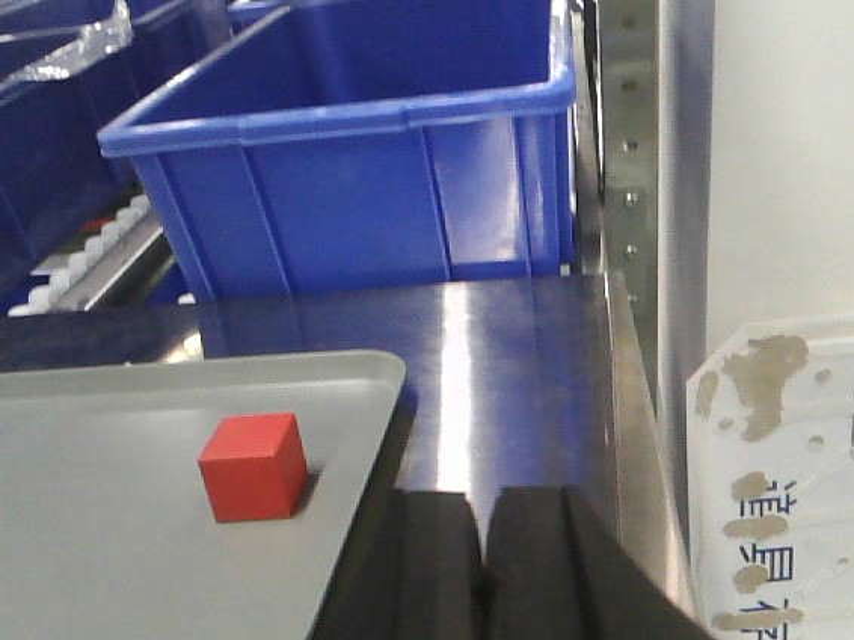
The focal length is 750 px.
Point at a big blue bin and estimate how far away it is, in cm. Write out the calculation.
Pixel: (367, 142)
Opposite edges: (133, 159), (568, 128)
Apparent size = √((568 - 133)² + (159 - 128)²) = 436 px
Real size ≈ 32.2 cm
Distance = focal length × real size / apparent size = 750 × 32.2 / 436 = 55.4 cm
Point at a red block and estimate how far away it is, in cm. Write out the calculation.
Pixel: (252, 459)
Opposite edges: (249, 415), (256, 519)
Apparent size = √((256 - 249)² + (519 - 415)²) = 104 px
Real size ≈ 4.8 cm
Distance = focal length × real size / apparent size = 750 × 4.8 / 104 = 34.6 cm
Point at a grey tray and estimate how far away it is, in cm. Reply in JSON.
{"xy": [148, 612], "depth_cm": 30.8}
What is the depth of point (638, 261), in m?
0.71
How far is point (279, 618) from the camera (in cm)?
29.7
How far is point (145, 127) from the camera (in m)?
0.57
